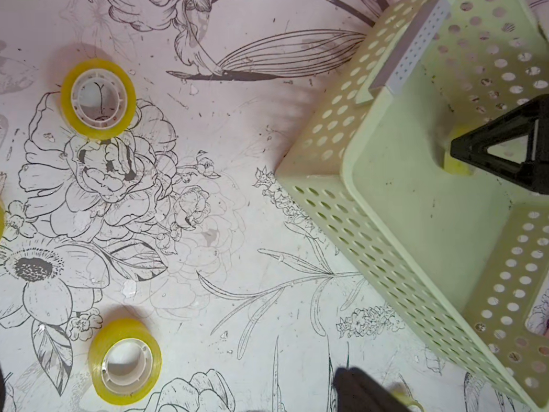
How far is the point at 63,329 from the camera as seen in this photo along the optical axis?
8.21 inches

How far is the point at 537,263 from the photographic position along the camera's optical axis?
0.430 m

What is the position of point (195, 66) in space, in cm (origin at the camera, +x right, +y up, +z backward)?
(-5.9, 9.7, -25.2)

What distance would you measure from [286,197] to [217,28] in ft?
0.450

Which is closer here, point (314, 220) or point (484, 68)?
point (314, 220)

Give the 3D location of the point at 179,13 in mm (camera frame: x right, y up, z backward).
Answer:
(-69, 131, -242)

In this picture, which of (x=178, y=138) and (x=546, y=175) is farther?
(x=546, y=175)

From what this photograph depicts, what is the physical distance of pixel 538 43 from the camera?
32.0 cm

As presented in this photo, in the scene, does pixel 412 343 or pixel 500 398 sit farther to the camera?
pixel 500 398

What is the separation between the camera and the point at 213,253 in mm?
270

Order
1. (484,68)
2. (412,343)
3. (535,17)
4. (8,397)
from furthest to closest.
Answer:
1. (412,343)
2. (484,68)
3. (535,17)
4. (8,397)

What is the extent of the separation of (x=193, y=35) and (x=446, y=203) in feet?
0.974

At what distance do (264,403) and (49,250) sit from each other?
0.210 meters

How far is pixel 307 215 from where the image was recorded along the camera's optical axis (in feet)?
1.045

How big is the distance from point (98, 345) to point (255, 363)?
0.435 ft

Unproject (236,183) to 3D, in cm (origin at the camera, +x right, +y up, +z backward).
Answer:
(-3.2, 1.7, -27.8)

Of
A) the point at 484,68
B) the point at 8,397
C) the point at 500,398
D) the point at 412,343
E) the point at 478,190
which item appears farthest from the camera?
the point at 500,398

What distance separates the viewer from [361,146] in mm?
232

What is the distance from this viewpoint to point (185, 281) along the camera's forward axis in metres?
0.258

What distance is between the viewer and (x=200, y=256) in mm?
264

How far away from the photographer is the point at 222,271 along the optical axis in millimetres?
276

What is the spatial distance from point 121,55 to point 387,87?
17.2cm

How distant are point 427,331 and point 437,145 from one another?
164mm
